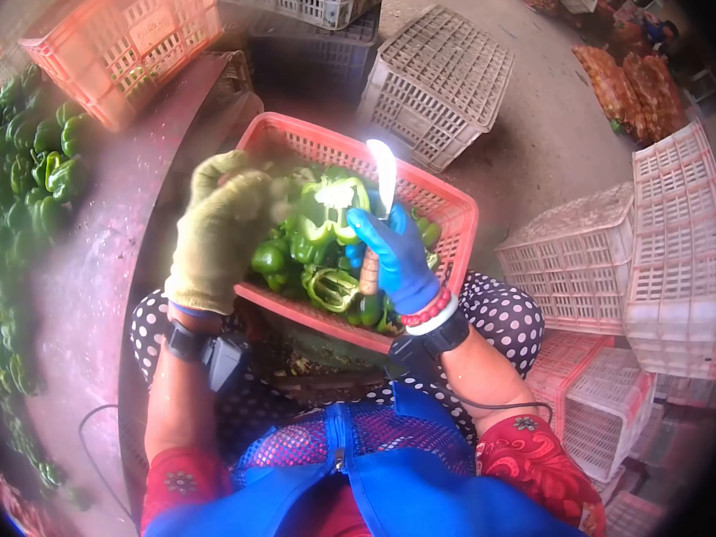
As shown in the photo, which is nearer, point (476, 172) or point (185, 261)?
point (185, 261)

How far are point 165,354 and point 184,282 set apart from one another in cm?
8.4

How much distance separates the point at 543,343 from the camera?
0.855 meters

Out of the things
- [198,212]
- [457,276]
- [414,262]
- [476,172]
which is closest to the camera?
[198,212]

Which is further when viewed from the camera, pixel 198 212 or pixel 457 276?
pixel 457 276

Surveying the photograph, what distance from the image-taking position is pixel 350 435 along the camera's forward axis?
23.6cm

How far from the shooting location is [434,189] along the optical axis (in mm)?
545

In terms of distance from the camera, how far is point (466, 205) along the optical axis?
55.2 cm

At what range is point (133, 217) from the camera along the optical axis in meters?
0.347

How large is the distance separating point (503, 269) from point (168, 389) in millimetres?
909

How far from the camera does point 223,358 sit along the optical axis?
23.3 cm

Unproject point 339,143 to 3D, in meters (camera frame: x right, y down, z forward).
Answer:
(-0.035, -0.254, 0.519)

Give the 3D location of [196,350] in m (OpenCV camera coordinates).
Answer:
(-0.159, 0.085, 0.232)

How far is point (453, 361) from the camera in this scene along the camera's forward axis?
302 mm

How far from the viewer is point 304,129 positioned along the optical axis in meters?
0.495

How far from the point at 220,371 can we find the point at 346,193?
0.744ft

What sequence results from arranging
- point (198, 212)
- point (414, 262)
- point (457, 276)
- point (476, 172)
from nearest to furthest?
point (198, 212)
point (414, 262)
point (457, 276)
point (476, 172)

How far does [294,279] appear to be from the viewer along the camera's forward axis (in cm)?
59.1

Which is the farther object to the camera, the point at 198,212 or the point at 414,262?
the point at 414,262

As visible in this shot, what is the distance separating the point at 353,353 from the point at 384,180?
56.4cm

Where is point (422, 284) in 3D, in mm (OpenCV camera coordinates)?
(68, 17, 287)

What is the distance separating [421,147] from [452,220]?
0.940 feet

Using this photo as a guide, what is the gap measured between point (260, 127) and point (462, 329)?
0.520m
